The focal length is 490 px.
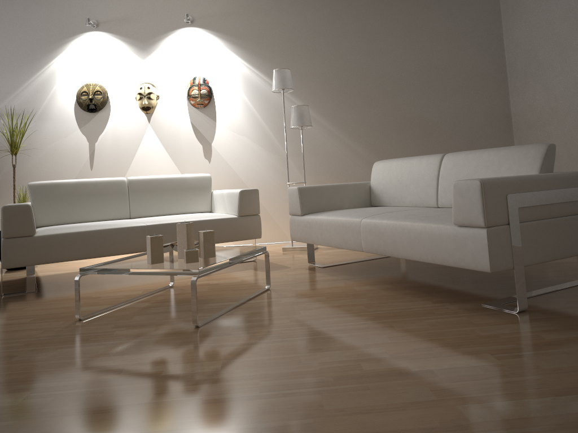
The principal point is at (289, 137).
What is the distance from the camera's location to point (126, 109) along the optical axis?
5060 millimetres

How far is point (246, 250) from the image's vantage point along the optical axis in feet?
9.02

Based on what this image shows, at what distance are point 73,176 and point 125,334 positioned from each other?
3.21m

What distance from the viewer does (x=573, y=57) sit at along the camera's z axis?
13.8 feet

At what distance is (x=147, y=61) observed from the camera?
5118 millimetres

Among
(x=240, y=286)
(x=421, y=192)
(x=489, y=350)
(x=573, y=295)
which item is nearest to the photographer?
(x=489, y=350)

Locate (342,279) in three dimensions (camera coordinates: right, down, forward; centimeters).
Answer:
(33, 87, 302)

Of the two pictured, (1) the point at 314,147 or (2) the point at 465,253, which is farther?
(1) the point at 314,147

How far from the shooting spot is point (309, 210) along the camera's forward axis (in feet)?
11.4

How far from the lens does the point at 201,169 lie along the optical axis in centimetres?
504

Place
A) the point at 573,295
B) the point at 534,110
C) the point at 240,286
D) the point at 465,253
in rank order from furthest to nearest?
the point at 534,110 → the point at 240,286 → the point at 573,295 → the point at 465,253

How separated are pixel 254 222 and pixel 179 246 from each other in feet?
4.29

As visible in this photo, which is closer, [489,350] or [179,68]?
[489,350]

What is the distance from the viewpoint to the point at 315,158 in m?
5.12

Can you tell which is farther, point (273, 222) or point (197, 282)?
point (273, 222)

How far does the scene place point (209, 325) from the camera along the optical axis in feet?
7.27

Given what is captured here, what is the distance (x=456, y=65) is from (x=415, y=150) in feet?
3.40

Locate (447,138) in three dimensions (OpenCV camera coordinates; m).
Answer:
(1.67, 0.01, 5.21)

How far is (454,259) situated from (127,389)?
1.44 meters

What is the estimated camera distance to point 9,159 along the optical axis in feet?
16.3

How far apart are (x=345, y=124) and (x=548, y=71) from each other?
1964 millimetres

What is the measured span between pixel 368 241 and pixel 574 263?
1385mm

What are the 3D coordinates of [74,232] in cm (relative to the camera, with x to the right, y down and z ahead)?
(-142, 63, 326)
